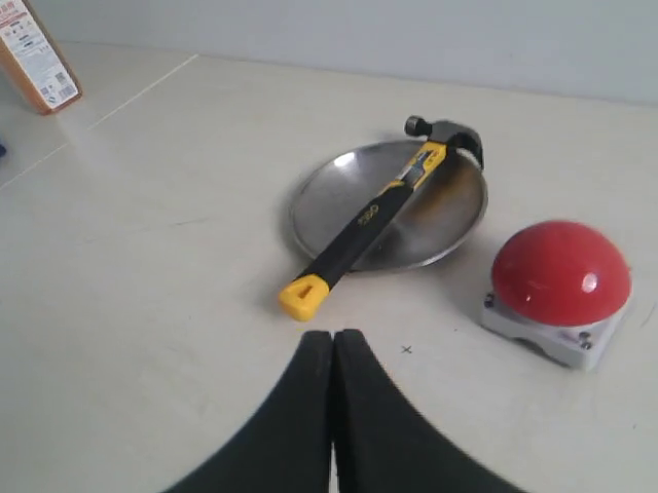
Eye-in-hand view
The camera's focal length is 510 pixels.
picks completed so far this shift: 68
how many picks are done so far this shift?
68 picks
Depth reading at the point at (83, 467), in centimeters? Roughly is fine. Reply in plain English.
The point at (83, 467) lies at roughly 40 centimetres from the camera.
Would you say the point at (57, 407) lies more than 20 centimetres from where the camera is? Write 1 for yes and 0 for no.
1
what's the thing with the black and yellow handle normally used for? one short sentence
It's used for driving in nails.
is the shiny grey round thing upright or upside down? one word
upright
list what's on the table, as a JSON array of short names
["hammer", "shallow metal bowl", "red dome button on white base", "orange-brown item with white label"]
